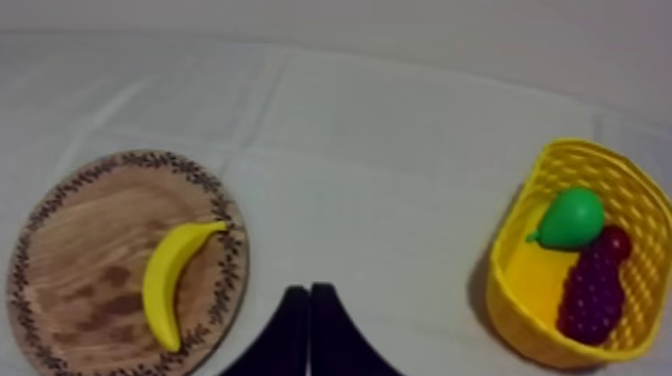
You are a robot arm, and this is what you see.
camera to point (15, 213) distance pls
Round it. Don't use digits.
Fifty-one centimetres
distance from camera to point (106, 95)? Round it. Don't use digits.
Sixty-two centimetres
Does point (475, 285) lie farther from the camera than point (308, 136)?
No
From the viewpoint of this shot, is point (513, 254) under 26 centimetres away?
No
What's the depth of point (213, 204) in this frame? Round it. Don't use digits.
Fifty-one centimetres
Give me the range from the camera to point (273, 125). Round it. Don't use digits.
Fifty-eight centimetres
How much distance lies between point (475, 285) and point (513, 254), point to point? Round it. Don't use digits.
Five centimetres
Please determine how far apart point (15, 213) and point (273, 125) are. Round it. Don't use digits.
Thirty-seven centimetres
